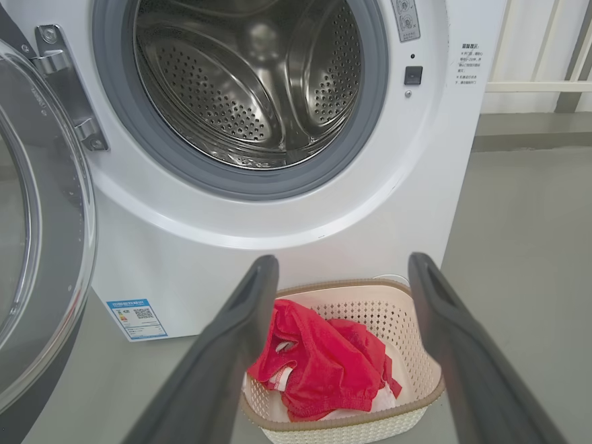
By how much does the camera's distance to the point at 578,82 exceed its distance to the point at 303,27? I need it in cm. 52
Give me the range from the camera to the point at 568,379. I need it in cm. 49
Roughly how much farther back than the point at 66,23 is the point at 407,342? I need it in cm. 19
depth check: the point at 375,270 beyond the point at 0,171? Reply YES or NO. YES.
